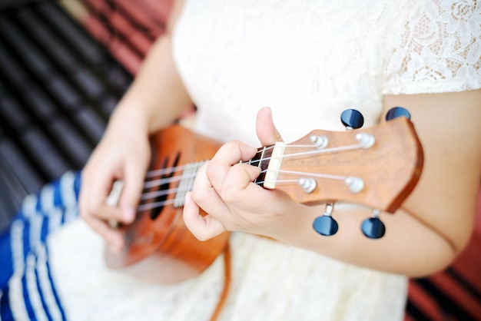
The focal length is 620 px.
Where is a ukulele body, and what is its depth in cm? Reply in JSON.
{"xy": [165, 222], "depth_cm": 77.5}
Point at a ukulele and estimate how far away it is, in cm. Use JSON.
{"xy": [283, 169], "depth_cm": 56.8}
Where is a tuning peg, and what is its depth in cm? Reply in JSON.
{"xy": [326, 223], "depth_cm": 53.5}
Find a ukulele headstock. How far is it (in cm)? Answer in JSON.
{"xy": [350, 168], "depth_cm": 52.3}
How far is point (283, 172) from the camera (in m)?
0.57
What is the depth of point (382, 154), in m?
0.50
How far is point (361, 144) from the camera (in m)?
0.52
